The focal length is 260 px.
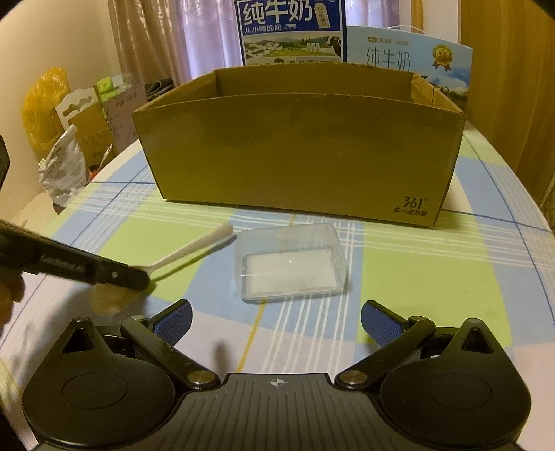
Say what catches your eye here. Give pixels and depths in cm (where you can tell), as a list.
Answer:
- cloth [433,277]: 20.3 cm
- clear tub [289,265]

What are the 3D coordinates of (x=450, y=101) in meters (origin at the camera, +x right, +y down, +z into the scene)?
(0.164, -0.132, 0.179)

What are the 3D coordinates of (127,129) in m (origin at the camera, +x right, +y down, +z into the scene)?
(-0.738, -0.547, 1.043)

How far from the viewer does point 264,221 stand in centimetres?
27.9

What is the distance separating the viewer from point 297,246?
0.810 feet

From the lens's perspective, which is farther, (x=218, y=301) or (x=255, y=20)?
(x=255, y=20)

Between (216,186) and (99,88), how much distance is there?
56.88 inches

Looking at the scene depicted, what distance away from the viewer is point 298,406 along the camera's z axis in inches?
1.90

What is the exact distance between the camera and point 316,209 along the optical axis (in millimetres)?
271

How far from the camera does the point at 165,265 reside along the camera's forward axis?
242 mm

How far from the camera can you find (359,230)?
255mm

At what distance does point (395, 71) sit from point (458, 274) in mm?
304

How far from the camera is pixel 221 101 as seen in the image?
206 millimetres

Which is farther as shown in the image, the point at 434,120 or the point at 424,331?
the point at 434,120

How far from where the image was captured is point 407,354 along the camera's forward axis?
66 mm

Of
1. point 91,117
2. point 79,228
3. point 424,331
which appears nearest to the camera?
point 424,331

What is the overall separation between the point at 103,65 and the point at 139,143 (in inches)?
65.68

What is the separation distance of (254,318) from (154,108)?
229mm
